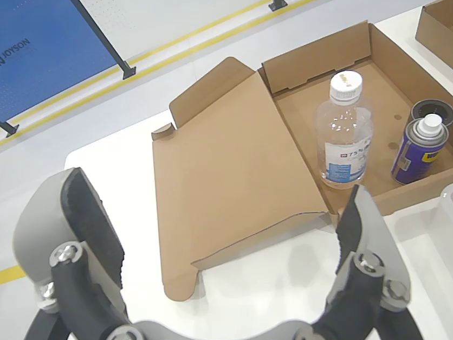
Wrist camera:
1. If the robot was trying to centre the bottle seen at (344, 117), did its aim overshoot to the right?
no
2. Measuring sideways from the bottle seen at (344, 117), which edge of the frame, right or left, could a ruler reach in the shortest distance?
right
